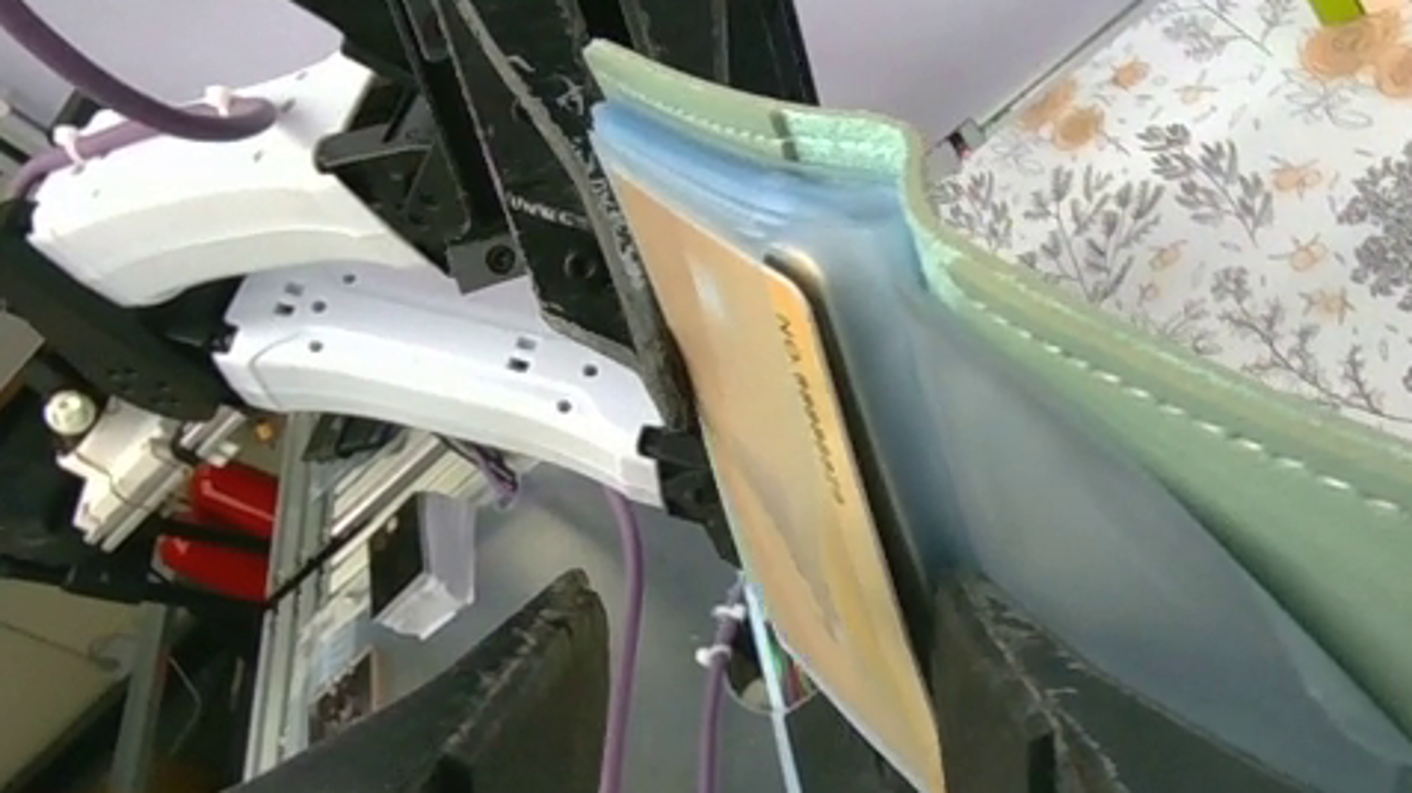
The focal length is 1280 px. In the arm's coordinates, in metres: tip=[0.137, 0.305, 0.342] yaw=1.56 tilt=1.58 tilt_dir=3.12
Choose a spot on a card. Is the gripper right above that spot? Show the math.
Card: pixel (782, 463)
Where the gripper would land: (867, 653)
Offset right in the picture ≈ 0.003 m
Offset up in the picture ≈ 0.018 m
Picture right, in the arm's axes = (cos(yaw), sin(yaw)) = (cos(1.56), sin(1.56)) = (0.011, 1.000)
Picture up, in the arm's axes = (-sin(yaw), cos(yaw)) = (-1.000, 0.011)
Move = offset right * picture right + offset up * picture up = 0.003 * (0.011, 1.000) + 0.018 * (-1.000, 0.011) = (-0.018, 0.003) m
New position = tip + move = (0.137, 0.305) + (-0.018, 0.003) = (0.119, 0.308) m
Distance to move = sqrt((-0.018)^2 + 0.003^2) = 0.018 m
Lined up (within 0.02 m)? 0.018 < 0.02, so yes
